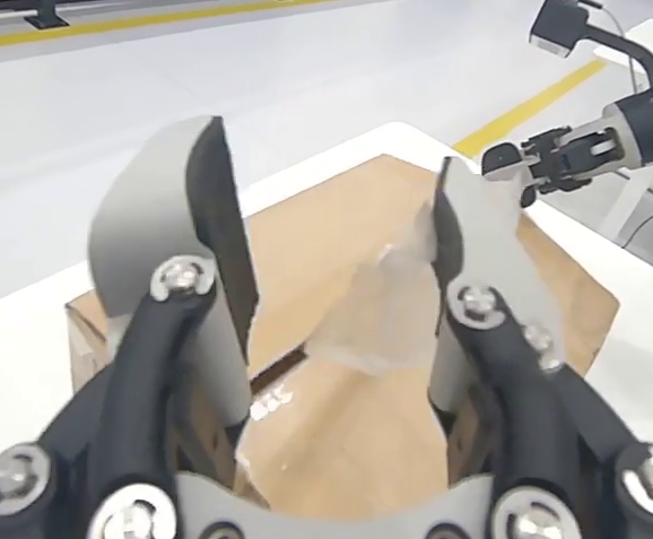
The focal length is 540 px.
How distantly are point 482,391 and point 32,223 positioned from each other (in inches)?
59.85

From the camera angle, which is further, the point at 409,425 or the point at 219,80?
the point at 219,80

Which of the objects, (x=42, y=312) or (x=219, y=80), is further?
(x=219, y=80)

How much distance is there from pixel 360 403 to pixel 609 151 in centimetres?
26.8

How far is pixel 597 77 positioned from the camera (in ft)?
10.409

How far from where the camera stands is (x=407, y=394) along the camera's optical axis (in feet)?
0.983

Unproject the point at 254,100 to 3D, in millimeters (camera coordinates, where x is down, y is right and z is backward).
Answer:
(-674, -285, -2092)

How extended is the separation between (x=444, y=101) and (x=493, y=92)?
37.8 cm

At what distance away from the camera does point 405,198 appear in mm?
422

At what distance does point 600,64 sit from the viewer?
11.070 feet

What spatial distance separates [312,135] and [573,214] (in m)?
1.042

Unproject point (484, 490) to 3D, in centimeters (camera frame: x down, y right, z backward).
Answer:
(2.7, 1.9, -7.1)

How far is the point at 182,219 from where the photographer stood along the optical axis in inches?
3.96

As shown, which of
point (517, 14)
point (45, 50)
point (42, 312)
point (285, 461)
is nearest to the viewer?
point (285, 461)

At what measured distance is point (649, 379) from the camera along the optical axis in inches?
23.44

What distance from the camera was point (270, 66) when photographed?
2.341 m

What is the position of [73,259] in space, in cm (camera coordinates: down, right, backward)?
(-2.4, -61.3, -132.8)

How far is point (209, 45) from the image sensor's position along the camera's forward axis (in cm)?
236.1

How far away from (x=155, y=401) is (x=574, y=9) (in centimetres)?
40.3

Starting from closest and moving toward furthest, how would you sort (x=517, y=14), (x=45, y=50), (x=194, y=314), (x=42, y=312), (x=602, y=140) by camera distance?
1. (x=194, y=314)
2. (x=602, y=140)
3. (x=42, y=312)
4. (x=45, y=50)
5. (x=517, y=14)

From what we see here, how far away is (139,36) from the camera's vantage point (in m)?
2.276

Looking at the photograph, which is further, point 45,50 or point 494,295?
point 45,50
